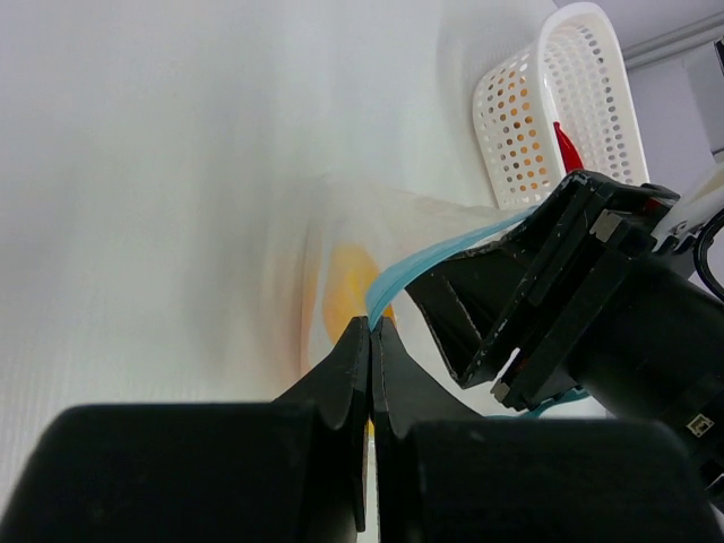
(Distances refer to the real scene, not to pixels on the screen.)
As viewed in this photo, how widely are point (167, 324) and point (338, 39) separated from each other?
0.236 m

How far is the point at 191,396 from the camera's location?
0.239 metres

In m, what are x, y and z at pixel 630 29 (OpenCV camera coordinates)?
(0.399, -0.368, 0.663)

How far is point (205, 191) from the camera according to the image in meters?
0.250

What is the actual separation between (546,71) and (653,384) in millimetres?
497

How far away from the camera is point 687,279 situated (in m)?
0.172

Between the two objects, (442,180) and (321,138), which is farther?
(442,180)

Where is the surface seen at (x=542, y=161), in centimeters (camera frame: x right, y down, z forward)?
(15.2, -9.7, 38.3)

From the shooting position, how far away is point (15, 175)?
0.192m

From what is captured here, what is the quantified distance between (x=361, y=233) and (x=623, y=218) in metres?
0.210

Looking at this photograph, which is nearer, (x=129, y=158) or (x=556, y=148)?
(x=129, y=158)

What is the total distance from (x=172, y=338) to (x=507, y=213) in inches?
12.18

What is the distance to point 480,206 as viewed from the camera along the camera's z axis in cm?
43.3

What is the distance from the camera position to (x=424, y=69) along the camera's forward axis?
39.2 centimetres

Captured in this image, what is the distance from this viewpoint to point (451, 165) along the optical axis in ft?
1.346

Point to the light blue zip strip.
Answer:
[431, 255]

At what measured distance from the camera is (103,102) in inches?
8.54

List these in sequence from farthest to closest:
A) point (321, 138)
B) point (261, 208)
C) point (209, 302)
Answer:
point (321, 138) > point (261, 208) > point (209, 302)
